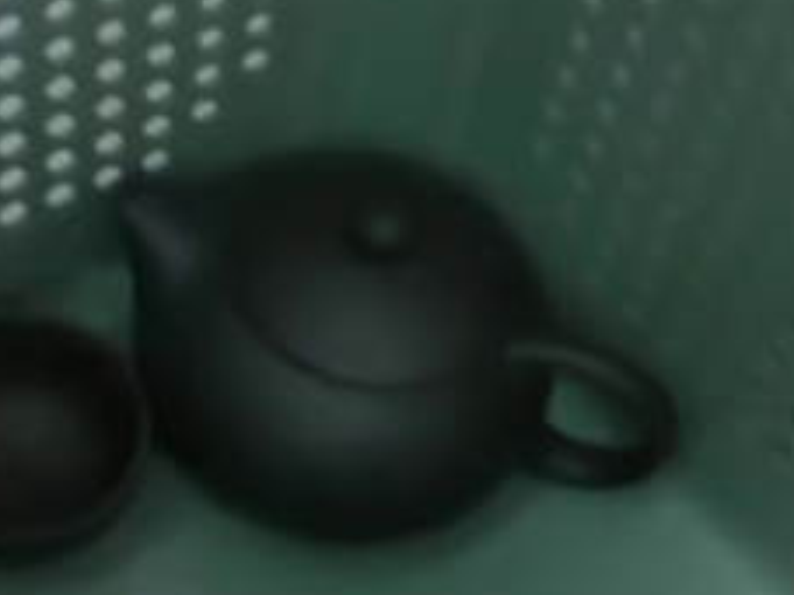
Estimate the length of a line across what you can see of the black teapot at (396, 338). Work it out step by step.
Real size ~ 7.4 cm
Edges: (358, 150), (434, 524)
Apparent size = sqrt((434 - 358)**2 + (524 - 150)**2) = 382 px
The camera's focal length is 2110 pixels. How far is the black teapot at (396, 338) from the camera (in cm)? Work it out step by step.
Depth = focal length * real size / apparent size = 2110 * 7.4 / 382 = 40.9 cm
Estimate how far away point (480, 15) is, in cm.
40.4
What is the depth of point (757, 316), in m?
0.391
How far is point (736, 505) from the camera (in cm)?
42.2
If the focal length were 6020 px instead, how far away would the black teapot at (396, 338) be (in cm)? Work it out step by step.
Depth = focal length * real size / apparent size = 6020 * 7.4 / 382 = 116.6 cm
